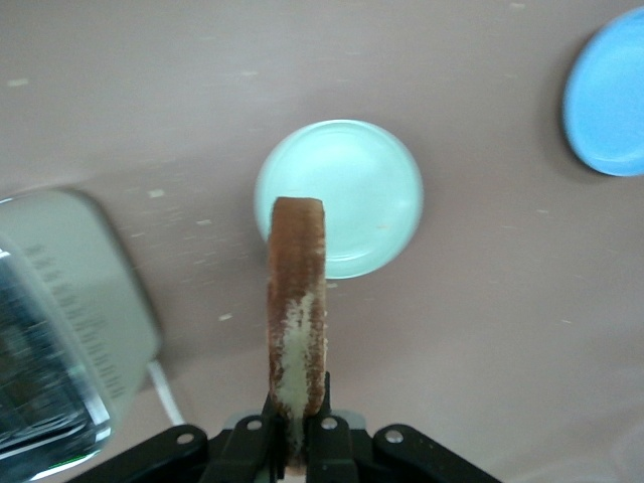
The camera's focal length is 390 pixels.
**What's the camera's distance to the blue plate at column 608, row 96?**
18.8in

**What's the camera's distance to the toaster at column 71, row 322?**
12.9in

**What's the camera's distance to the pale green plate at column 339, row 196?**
19.5in

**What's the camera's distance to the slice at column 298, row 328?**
4.7in

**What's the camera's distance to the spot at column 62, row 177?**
18.1in

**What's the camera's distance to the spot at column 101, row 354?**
13.6in

